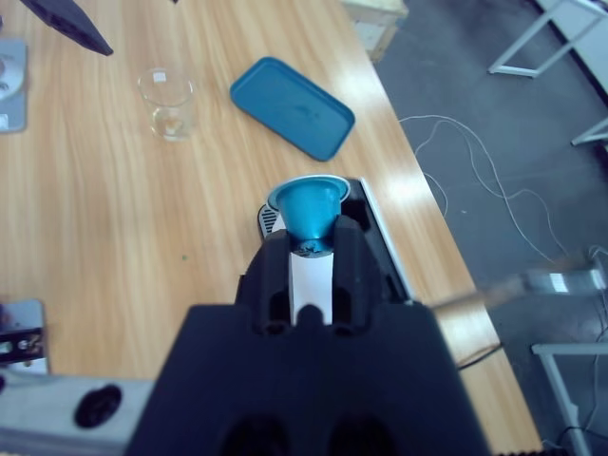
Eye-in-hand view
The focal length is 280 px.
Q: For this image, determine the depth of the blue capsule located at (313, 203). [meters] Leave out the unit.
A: 0.104
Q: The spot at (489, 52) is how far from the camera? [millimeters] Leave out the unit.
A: 2596
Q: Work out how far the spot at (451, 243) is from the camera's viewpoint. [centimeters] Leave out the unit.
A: 59.8
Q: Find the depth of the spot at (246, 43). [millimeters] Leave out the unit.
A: 605
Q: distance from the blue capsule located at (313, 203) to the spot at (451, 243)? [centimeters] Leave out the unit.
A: 57.7
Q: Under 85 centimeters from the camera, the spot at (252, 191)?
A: Yep
